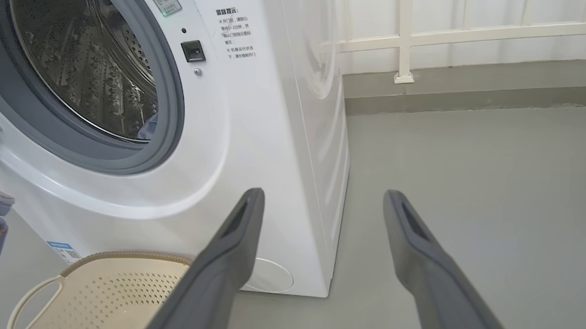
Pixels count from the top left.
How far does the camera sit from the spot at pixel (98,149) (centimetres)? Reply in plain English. Depth: 50.4 cm.
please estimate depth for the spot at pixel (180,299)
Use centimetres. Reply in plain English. I'd estimate 6.4 cm.
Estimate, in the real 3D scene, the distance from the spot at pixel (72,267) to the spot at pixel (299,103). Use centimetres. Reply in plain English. 52.3 cm
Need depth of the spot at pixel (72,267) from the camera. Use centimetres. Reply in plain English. Maybe 56.8 cm.
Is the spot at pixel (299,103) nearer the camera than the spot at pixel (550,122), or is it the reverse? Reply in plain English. Pretty sure it's the spot at pixel (299,103).
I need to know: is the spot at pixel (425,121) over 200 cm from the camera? no
